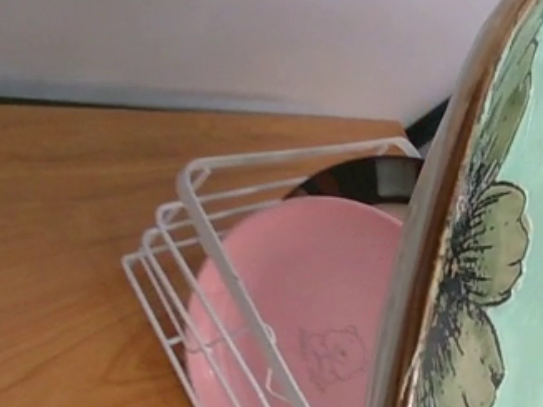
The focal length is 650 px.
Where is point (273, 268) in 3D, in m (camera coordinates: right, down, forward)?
(0.002, 0.041, 0.408)

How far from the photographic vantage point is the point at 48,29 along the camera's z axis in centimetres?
44.5

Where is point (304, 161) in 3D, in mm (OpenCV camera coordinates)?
(36, -43, 695)

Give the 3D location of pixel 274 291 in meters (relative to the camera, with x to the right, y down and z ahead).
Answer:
(0.003, 0.056, 0.412)

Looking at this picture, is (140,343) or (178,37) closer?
(140,343)

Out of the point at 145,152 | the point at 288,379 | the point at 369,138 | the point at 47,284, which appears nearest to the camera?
the point at 288,379

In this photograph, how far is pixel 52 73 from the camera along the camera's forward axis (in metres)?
0.490

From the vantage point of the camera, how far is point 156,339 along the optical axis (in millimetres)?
448

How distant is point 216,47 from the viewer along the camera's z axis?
54.3cm

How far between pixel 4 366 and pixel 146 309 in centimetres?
9.3

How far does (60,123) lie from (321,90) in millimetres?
298

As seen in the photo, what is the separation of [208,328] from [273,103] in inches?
12.73

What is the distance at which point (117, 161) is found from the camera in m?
0.513

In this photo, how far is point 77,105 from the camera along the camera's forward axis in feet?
1.768

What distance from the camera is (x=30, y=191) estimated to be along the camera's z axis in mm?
447

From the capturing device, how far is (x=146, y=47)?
0.506m

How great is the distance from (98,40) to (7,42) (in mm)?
60

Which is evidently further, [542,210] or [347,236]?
[347,236]

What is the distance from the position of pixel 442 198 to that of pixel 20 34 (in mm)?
409

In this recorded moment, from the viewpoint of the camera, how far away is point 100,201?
480 mm

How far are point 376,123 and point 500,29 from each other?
770mm

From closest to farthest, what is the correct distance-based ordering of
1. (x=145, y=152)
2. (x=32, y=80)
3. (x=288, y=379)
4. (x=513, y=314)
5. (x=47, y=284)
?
(x=513, y=314) < (x=288, y=379) < (x=47, y=284) < (x=32, y=80) < (x=145, y=152)

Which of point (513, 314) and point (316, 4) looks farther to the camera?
point (316, 4)
